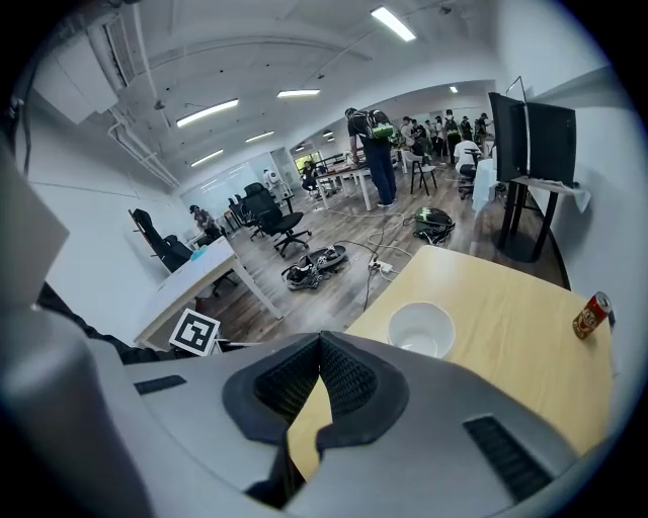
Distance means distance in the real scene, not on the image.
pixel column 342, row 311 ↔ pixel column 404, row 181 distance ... 135in
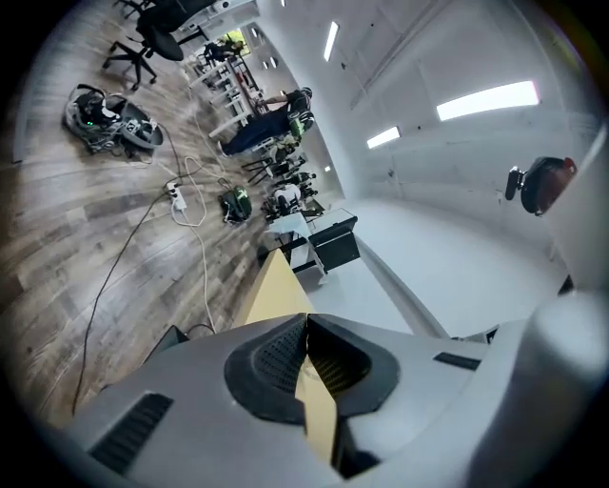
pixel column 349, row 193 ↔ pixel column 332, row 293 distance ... 143in
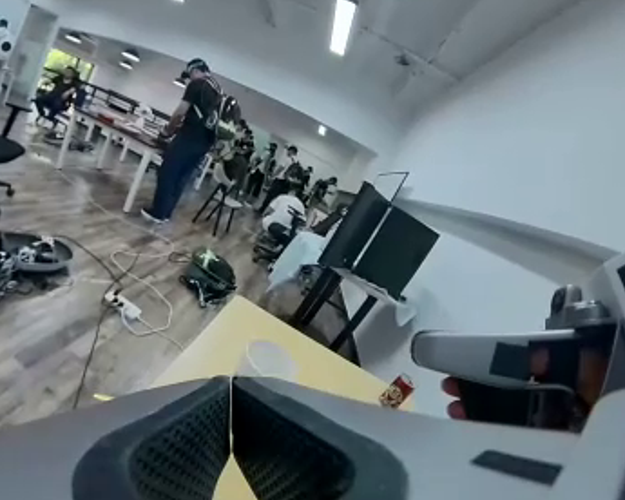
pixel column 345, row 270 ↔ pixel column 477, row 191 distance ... 42in
